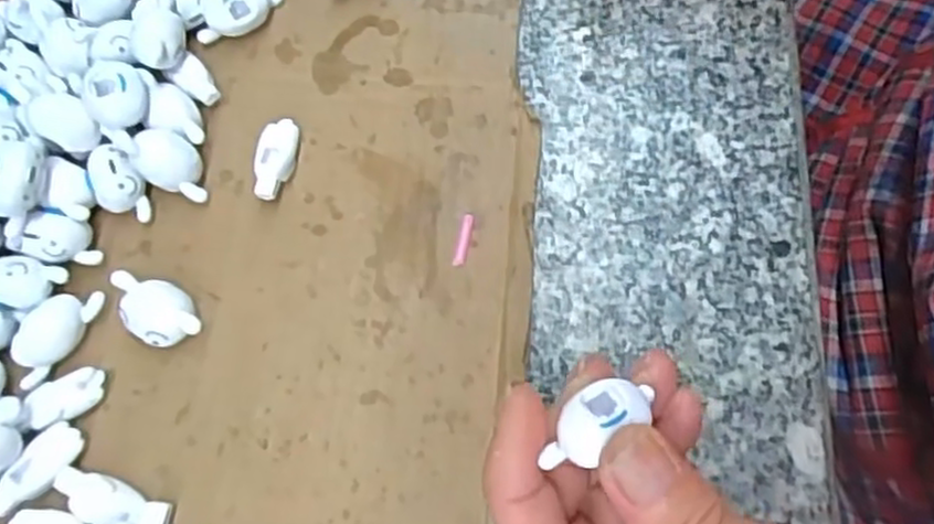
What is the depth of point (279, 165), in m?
0.270
